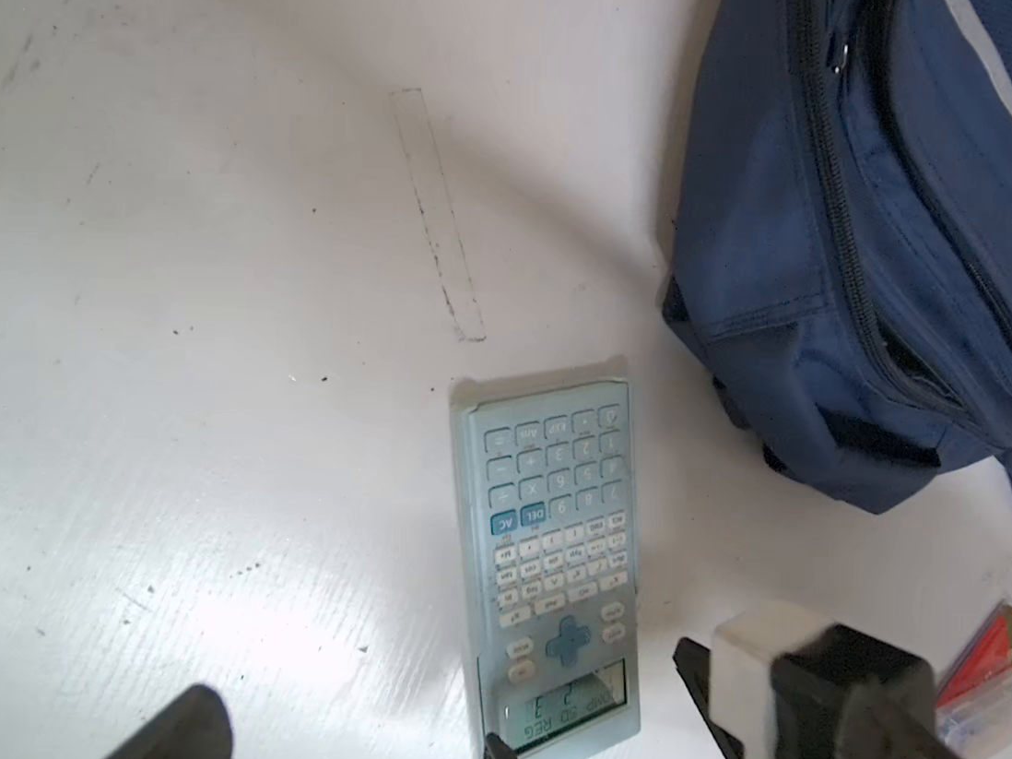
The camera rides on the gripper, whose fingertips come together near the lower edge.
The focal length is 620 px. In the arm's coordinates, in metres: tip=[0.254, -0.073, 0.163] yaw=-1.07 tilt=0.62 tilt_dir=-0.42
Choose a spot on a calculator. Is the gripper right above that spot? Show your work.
Calculator: at (549, 567)
Going straight down, the gripper lands at: (329, 481)
Offset right in the picture: about 0.089 m
Offset up in the picture: about -0.046 m
Picture right, in the arm's axes = (cos(yaw), sin(yaw)) = (cos(-1.07), sin(-1.07)) = (0.480, -0.877)
Picture up, in the arm's axes = (-sin(yaw), cos(yaw)) = (0.877, 0.480)
Move = offset right * picture right + offset up * picture up = 0.089 * (0.480, -0.877) + (-0.046) * (0.877, 0.480) = (0.002, -0.100) m
New position = tip + move = (0.254, -0.073) + (0.002, -0.100) = (0.256, -0.173) m
Length of the move = sqrt(0.002^2 + (-0.100)^2) = 0.100 m
Lined up (within 0.02 m)? 0.100 >= 0.02, so no
